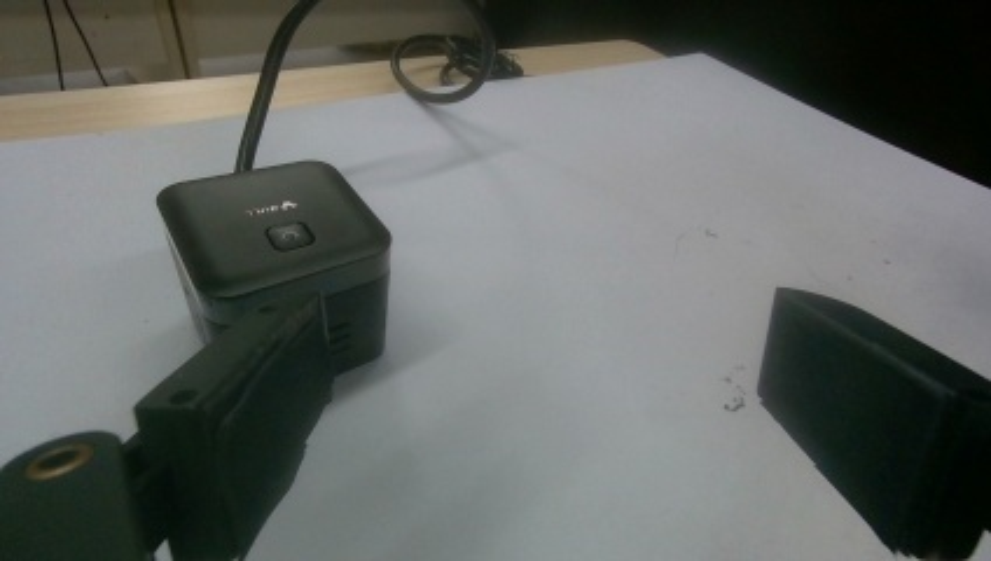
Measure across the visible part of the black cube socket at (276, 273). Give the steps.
True span ≈ 5.9 cm
Opposite edges: (186, 289), (389, 254)
Span in pixels = √((389 - 186)² + (289 - 254)²) = 206 px
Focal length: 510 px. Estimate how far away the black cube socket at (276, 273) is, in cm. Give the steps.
Depth = focal length · true span / span in pixels = 510 · 5.9 / 206 = 14.6 cm
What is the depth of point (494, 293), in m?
0.24
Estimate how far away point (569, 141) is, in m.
0.37
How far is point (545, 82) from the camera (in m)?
0.44
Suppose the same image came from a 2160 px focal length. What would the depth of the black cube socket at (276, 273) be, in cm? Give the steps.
Depth = focal length · true span / span in pixels = 2160 · 5.9 / 206 = 61.9 cm
